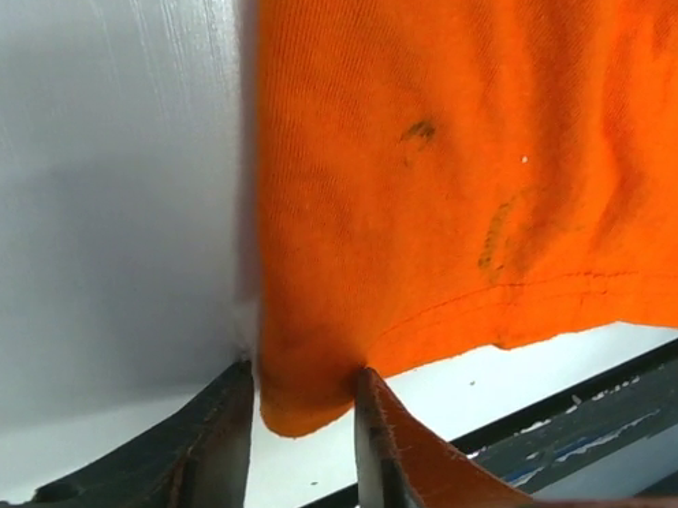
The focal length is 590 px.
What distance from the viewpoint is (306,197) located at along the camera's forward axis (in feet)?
0.355

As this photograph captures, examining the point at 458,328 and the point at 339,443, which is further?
the point at 339,443

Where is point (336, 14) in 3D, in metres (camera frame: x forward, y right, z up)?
(0.089, 0.000, 0.035)

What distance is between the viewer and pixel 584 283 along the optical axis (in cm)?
17.8

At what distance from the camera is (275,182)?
0.104 metres

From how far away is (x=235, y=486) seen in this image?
0.112 metres

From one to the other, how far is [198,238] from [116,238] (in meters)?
0.015

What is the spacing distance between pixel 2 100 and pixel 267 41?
3.8 centimetres

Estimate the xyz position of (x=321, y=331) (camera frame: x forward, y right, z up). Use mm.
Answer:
(133, -4, -18)

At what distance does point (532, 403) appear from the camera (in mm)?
263

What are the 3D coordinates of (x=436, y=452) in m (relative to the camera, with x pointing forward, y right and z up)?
(0.090, 0.015, -0.031)

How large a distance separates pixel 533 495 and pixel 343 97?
370 mm

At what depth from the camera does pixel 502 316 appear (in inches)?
6.73

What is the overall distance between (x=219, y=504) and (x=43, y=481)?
74 millimetres

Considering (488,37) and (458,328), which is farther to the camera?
(458,328)

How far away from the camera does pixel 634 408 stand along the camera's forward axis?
0.359 meters

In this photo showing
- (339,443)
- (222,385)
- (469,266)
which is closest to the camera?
(222,385)

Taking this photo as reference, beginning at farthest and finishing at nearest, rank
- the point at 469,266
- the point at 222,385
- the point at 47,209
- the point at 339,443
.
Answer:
the point at 339,443 > the point at 469,266 > the point at 222,385 > the point at 47,209

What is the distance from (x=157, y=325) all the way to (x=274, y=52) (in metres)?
0.063

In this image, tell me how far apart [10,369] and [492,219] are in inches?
4.29

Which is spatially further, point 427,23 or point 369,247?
point 369,247

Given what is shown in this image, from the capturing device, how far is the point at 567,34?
0.360ft

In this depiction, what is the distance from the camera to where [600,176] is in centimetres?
14.5
